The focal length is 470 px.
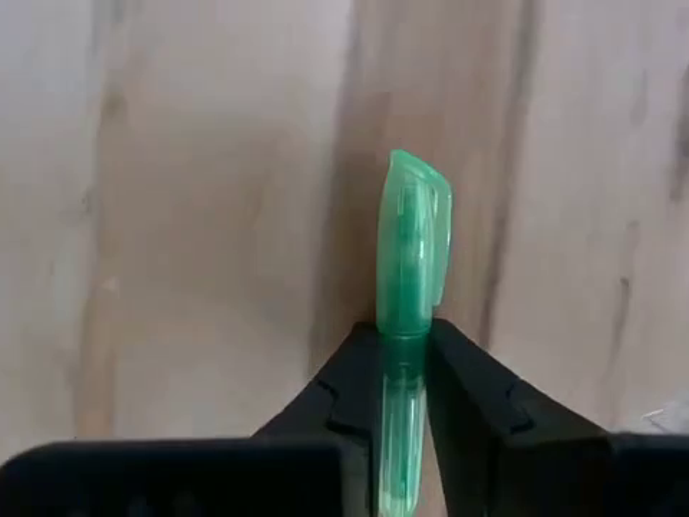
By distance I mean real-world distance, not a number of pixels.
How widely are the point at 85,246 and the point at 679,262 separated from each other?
0.128 meters

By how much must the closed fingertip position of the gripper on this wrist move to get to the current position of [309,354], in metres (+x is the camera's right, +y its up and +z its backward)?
(-0.022, -0.002, 0.007)

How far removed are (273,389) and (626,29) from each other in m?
0.105

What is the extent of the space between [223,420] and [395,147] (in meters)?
0.069

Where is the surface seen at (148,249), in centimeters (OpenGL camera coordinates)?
(-3.9, 0.2, -9.4)

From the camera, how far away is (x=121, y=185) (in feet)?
0.298

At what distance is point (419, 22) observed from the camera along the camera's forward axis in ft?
0.291

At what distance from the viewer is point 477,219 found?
0.321ft

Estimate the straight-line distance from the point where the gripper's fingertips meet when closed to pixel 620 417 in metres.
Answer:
0.057

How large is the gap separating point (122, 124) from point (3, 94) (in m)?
0.021

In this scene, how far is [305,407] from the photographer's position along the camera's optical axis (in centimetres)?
6.5

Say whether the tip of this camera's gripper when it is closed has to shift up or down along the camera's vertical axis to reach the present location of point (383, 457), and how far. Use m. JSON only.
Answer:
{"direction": "down", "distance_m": 0.023}

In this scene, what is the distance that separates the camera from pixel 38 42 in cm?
8.5

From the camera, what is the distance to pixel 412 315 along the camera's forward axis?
9.1 cm

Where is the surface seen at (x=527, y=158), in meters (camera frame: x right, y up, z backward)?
(0.038, 0.021, -0.096)

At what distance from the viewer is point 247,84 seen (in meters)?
0.089

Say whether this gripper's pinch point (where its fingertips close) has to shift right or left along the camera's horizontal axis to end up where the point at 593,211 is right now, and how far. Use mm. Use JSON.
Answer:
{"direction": "right", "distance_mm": 40}

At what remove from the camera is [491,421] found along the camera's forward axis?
6.1cm

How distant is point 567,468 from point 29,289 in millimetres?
99

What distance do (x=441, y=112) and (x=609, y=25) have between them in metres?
0.038

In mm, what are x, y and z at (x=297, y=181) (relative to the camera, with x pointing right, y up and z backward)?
(-9, 15, -93)

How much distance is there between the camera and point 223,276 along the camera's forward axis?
9.6cm
